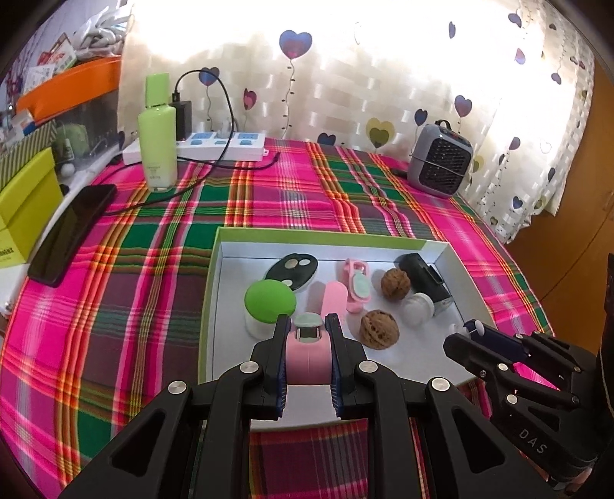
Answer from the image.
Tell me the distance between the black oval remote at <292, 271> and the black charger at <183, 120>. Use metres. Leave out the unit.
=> 0.310
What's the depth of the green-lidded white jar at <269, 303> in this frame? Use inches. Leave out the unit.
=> 5.7
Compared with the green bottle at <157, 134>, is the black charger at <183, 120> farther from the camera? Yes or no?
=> yes
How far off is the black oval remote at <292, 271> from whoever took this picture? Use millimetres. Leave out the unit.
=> 183
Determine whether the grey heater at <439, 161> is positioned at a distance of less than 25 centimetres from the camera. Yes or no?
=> no
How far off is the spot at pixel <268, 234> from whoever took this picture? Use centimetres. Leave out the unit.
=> 18.9
